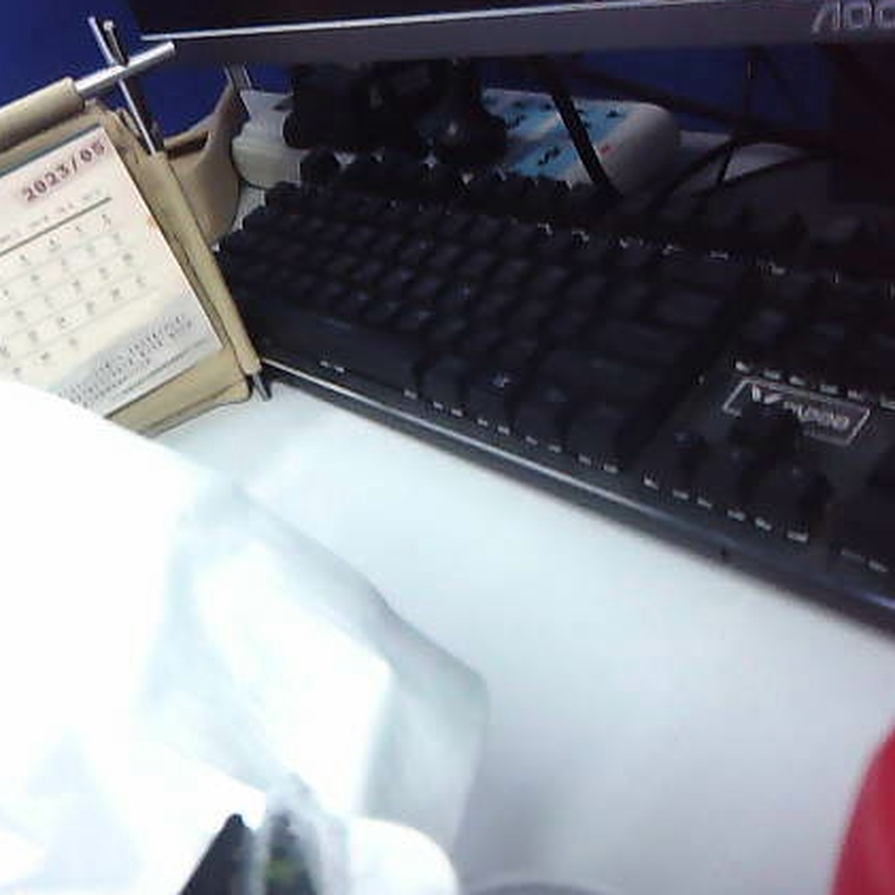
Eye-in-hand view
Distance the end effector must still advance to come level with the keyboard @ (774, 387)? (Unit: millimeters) Looks like 222 mm.
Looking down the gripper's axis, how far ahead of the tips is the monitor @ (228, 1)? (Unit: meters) 0.378 m along the approach axis.
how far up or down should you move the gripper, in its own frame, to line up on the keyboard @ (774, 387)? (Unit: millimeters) Move 67 mm down.
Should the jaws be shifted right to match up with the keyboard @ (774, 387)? Yes
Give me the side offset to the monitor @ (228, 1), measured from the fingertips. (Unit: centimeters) Just about 4.8 cm left.
